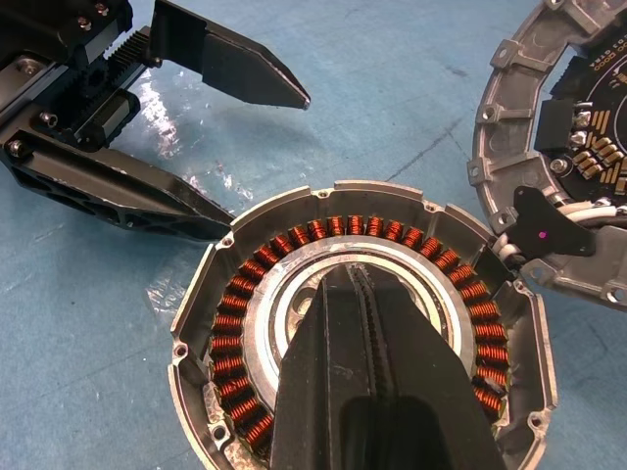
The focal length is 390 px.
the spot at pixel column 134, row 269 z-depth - 15.0 cm.
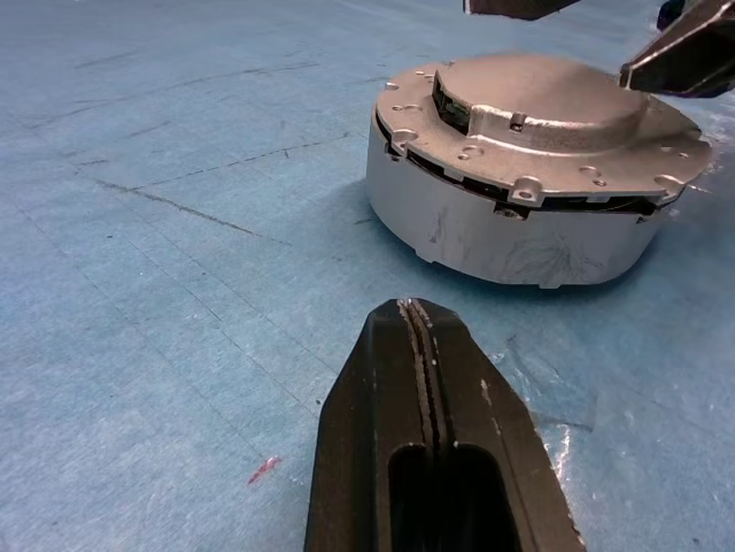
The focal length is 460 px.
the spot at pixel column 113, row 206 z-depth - 14.5 cm.
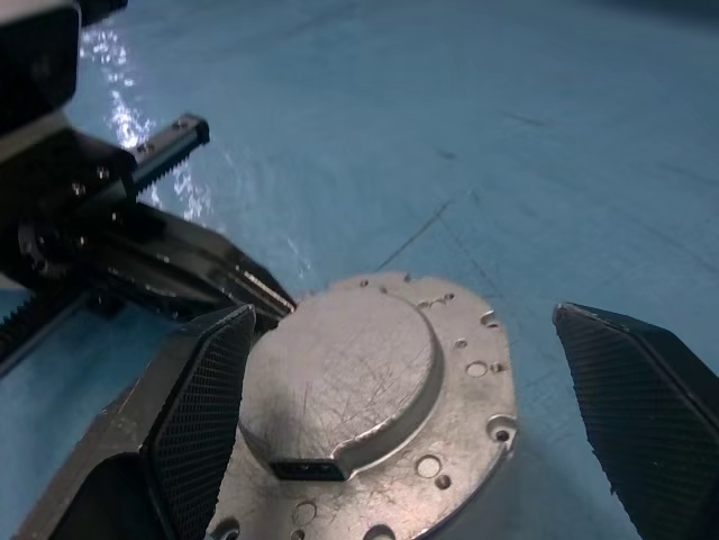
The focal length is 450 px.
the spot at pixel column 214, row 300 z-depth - 13.1 cm.
